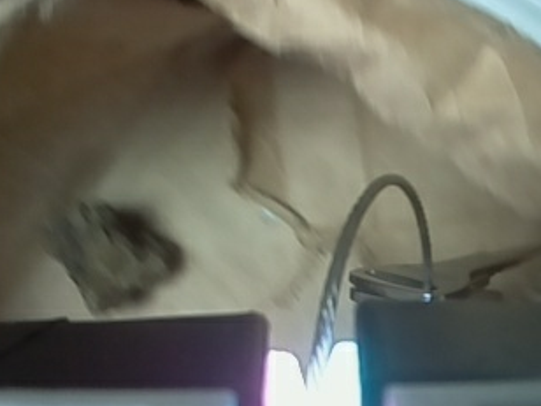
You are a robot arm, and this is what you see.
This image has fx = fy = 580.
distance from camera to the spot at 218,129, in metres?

0.208 m

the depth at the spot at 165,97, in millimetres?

210 mm

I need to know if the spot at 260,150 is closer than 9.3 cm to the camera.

nope

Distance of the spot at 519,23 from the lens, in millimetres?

192 mm

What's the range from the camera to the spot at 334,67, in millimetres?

92 mm

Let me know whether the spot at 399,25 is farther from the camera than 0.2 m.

nope

